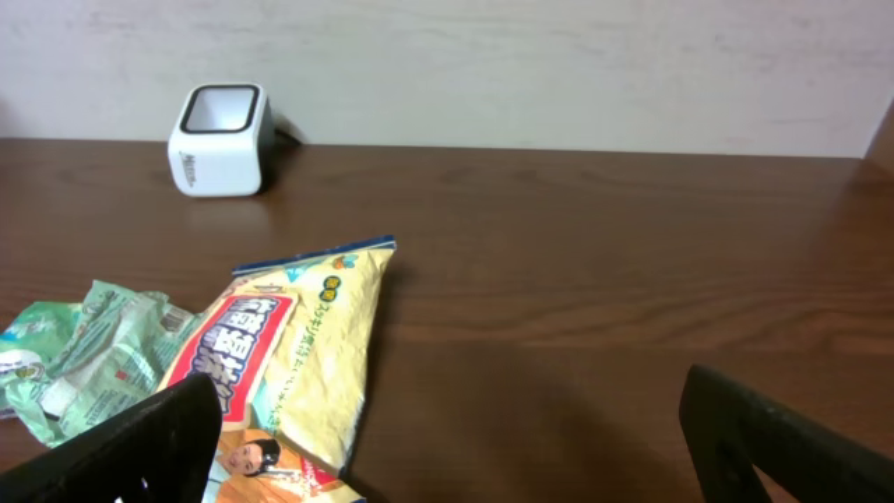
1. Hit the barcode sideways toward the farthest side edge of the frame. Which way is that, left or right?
right
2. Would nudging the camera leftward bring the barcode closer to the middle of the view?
yes
